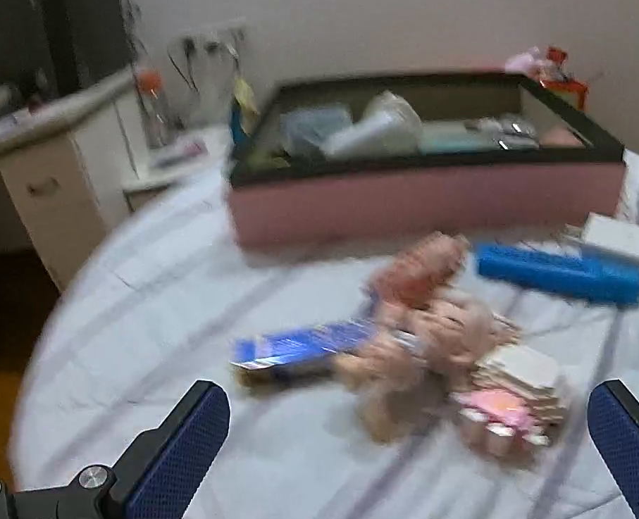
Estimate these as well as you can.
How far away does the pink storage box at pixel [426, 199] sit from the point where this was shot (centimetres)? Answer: That's 27.0 centimetres.
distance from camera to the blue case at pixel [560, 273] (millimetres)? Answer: Maybe 213 millimetres.
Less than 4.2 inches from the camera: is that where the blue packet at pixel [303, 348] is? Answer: No
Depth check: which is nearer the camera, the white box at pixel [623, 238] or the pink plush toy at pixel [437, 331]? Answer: Pretty sure it's the pink plush toy.
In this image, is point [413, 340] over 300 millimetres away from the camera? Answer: No
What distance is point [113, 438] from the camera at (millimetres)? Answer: Depth: 181 millimetres.
